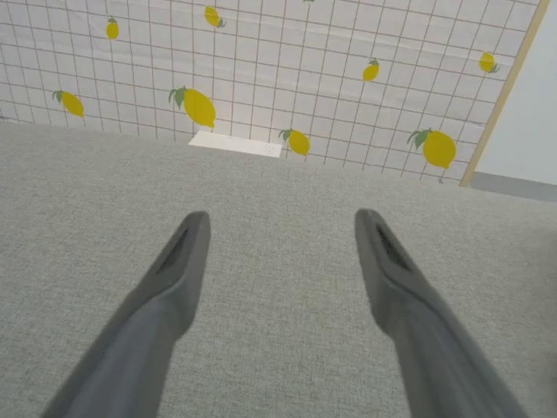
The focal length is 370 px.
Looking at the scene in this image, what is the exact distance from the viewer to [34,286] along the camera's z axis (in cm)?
23.7

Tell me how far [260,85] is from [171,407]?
79.5 cm

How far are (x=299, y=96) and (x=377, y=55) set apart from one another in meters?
0.193

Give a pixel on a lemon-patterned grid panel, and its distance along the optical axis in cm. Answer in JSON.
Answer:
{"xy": [256, 50], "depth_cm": 83.4}

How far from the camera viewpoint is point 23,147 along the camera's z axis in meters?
0.387

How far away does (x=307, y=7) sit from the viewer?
77.2cm

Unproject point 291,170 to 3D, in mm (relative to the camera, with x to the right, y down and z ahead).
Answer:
(12, -42, 405)

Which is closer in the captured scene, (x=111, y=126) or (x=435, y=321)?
(x=435, y=321)

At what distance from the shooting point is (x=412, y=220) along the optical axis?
0.353 metres

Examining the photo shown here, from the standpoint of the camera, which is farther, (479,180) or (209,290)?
(479,180)

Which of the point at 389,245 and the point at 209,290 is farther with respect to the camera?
the point at 209,290

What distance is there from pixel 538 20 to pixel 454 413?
0.924 metres

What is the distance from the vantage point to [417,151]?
92.3 centimetres

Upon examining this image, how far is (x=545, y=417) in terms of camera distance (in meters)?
0.209

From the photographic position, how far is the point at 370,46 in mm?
801

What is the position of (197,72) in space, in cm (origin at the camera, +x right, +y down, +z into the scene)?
(-19.5, -32.6, 87.9)

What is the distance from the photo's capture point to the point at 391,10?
2.485ft

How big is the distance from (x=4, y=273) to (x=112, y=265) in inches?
2.73
